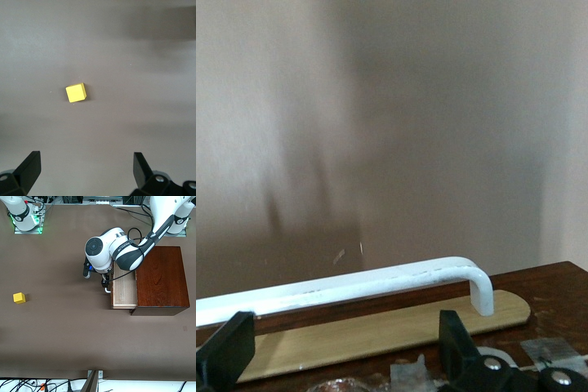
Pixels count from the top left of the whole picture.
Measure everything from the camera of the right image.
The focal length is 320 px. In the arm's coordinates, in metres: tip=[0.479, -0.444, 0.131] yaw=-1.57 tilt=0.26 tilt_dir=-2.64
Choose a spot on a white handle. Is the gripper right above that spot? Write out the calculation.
White handle: pixel (323, 299)
Going straight down, the gripper lands at: (337, 221)
Offset right in the picture: about -0.011 m
Offset up in the picture: about 0.017 m (measured parallel to the ground, though from here the point appears below the landing spot)
Picture right, in the arm's axes = (cos(yaw), sin(yaw)) = (cos(-1.57), sin(-1.57)) = (0.001, -1.000)
Picture up, in the arm's axes = (-sin(yaw), cos(yaw)) = (1.000, 0.001)
Move = offset right * picture right + offset up * picture up = -0.011 * (0.001, -1.000) + 0.017 * (1.000, 0.001) = (0.017, 0.011) m
Goal = tip + move = (0.479, -0.444) + (0.017, 0.011) = (0.496, -0.433) m
Length of the move = sqrt(0.017^2 + 0.011^2) = 0.02025 m
Lined up (within 0.02 m)? 0.02025 >= 0.02, so no
